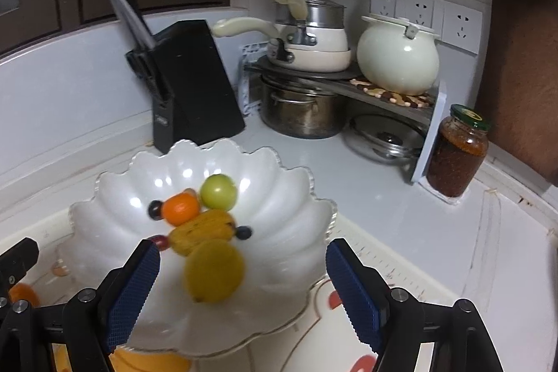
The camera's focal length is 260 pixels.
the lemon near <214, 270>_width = 5.4 cm
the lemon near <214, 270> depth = 20.8 cm
